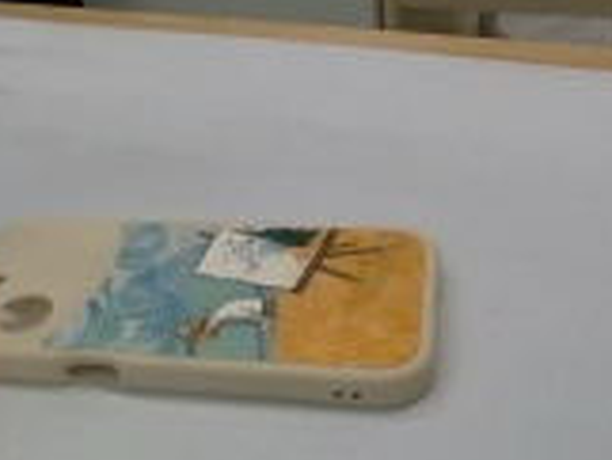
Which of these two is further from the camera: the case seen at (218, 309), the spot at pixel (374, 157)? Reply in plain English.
The spot at pixel (374, 157) is deeper.
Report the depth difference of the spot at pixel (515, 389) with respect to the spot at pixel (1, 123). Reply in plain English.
-20.0 centimeters, approximately.
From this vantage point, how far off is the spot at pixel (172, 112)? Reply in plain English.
About 43.2 centimeters.
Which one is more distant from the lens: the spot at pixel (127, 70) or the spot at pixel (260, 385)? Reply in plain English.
The spot at pixel (127, 70) is more distant.
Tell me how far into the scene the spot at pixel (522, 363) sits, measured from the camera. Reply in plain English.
It's 24.5 centimeters away.
